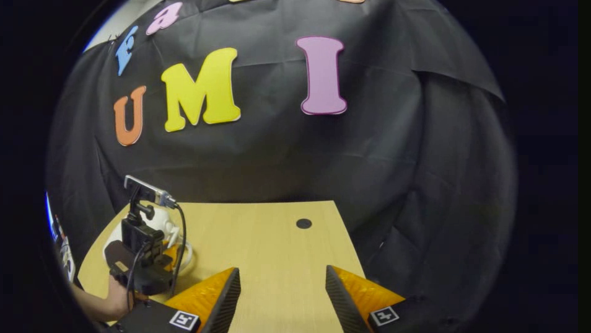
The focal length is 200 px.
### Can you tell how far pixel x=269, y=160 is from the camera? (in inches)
Approx. 30.6 inches

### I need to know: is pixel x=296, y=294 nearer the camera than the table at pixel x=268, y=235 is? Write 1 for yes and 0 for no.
1

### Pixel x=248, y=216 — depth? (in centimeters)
Approx. 74.1 centimeters

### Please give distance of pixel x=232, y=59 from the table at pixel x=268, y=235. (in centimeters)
Approx. 74.0 centimeters

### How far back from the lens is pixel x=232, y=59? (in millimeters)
Approx. 647 millimeters

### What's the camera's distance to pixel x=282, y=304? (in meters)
Approx. 0.370 meters

